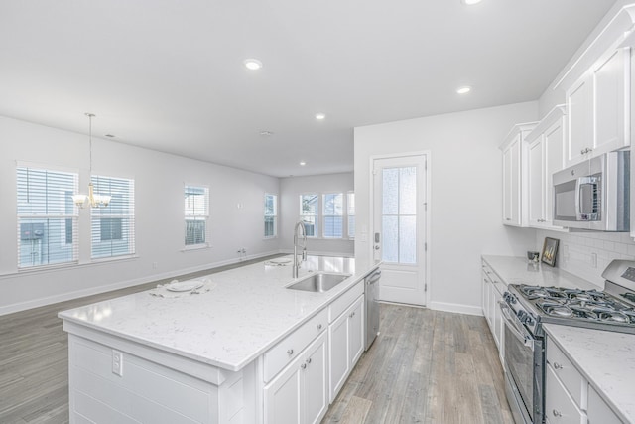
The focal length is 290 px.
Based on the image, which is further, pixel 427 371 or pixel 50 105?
pixel 50 105

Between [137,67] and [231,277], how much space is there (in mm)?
2188

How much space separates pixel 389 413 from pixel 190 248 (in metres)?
6.14

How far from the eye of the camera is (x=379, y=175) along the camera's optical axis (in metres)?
4.53

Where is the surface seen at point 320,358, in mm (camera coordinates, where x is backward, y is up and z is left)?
(-1860, -946, -22)

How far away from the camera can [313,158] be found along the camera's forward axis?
23.3ft

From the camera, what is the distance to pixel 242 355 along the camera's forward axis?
1.14 metres

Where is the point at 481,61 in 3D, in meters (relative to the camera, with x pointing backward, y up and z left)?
(-2.72, 1.42, -1.55)

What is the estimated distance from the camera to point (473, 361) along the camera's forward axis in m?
2.78

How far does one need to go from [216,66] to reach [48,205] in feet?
13.2

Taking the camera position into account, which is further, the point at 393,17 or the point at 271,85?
the point at 271,85

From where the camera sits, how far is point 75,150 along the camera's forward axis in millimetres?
4934

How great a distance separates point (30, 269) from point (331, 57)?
210 inches

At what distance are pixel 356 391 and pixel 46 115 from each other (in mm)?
5312

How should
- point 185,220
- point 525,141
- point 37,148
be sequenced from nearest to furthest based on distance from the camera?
point 525,141 < point 37,148 < point 185,220

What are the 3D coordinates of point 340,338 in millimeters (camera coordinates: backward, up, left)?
(-2203, -962, -178)

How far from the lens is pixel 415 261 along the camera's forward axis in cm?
430

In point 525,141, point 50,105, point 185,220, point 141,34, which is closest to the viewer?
point 141,34

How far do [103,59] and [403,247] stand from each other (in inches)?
163

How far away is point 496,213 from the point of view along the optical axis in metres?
3.87

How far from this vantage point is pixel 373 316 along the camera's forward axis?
307 cm

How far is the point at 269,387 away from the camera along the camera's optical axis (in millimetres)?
1323

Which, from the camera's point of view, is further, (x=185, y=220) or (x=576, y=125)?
(x=185, y=220)
